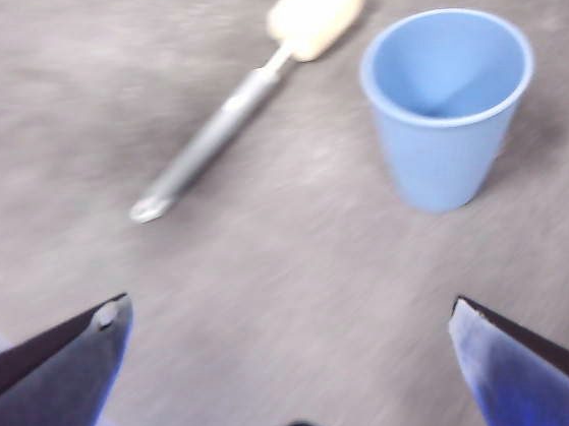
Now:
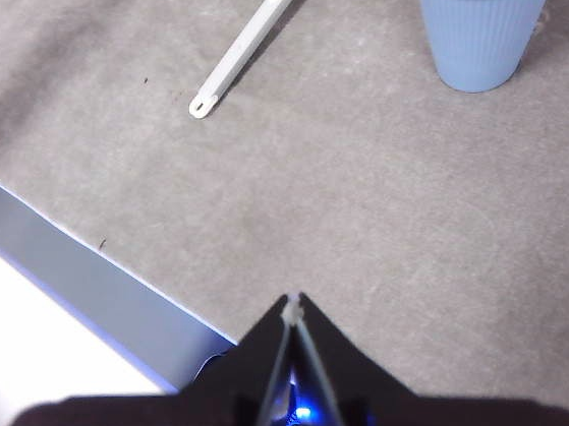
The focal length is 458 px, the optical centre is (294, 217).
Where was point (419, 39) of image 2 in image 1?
[379, 154]
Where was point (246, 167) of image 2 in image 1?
[194, 278]
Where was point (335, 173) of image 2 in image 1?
[292, 289]
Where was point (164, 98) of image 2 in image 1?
[110, 197]
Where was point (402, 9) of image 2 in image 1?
[362, 125]
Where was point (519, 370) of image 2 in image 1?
out of view
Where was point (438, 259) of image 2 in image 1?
[404, 397]
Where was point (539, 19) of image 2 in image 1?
[499, 145]
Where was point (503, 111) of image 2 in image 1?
[465, 232]
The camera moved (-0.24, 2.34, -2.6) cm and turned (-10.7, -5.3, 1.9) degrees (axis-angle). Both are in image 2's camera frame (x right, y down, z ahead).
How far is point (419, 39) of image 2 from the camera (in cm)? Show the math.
In image 1: (379, 154)
Lens distortion: small
With the camera's turn undone = (379, 154) rotated by (10.7, 5.3, -1.9) degrees = (425, 57)
Disparity in y = 57 - 39 = 18 px
Pixels from centre = 57 - 217 = -160 px
Depth = (focal length * move down - pixels from centre * move ahead) / disparity = (458 * 2.34 - (-160) * (-2.6)) / 18 = (1071.72 - 416) / 18 = 655.72 / 18 = 36.4 cm
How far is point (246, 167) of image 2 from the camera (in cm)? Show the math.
In image 1: (194, 278)
Lens distortion: small
With the camera's turn undone = (194, 278) rotated by (10.7, 5.3, -1.9) degrees = (239, 194)
Disparity in y = 194 - 167 = 27 px
Pixels from centre = 194 - 217 = -23 px
Depth = (focal length * move down - pixels from centre * move ahead) / disparity = (458 * 2.34 - (-23) * (-2.6)) / 27 = (1071.72 - 59.8) / 27 = 1011.92 / 27 = 37.5 cm
